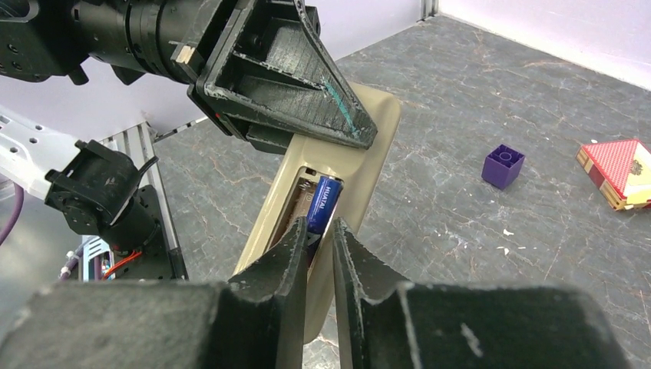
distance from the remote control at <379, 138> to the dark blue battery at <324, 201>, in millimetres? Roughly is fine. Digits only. 43
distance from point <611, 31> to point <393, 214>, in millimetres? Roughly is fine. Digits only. 476
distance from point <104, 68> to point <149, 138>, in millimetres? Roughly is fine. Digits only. 142
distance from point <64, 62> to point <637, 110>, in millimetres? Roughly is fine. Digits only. 666
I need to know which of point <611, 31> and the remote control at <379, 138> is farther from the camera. point <611, 31>
